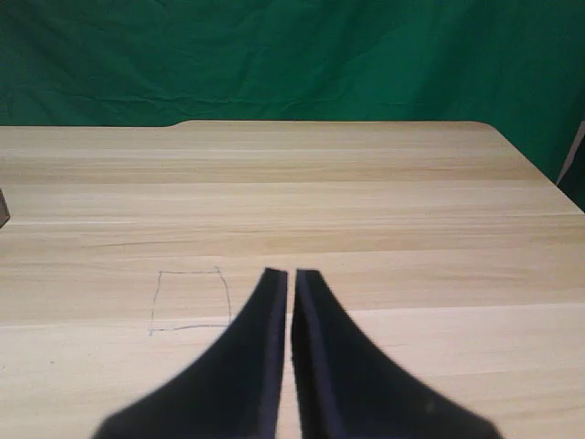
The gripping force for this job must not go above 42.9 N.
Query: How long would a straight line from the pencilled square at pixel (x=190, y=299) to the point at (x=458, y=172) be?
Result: ~41.6 cm
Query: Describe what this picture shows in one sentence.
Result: Two dark gripper fingers reach over a mostly bare, light wooden table with a four-sided outline drawn on it and a green cloth hanging behind.
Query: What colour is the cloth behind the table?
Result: The cloth is green.
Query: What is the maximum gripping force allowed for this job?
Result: 42.9 N
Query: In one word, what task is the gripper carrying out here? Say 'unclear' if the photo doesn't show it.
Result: Unclear
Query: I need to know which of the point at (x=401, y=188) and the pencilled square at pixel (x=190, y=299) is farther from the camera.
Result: The point at (x=401, y=188)
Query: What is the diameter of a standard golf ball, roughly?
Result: About 43 mm
